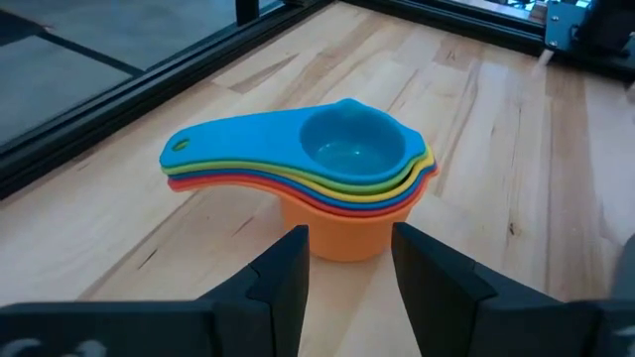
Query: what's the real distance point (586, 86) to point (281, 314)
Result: 50.1 centimeters
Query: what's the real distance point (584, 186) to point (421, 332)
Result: 27.3 centimeters
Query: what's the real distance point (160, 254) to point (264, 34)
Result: 30.3 centimeters
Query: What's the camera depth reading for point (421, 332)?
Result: 8.4 centimeters
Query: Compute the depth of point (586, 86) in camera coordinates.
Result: 40.0 centimeters
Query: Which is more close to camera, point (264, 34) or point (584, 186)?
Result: Point (584, 186)
